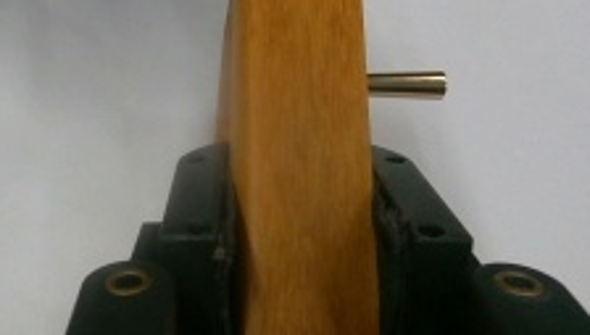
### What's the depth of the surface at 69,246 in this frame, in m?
0.191m.

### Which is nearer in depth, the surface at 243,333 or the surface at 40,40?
The surface at 243,333.

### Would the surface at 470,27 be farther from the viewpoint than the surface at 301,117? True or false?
True.

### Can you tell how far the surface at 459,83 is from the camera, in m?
0.251m.

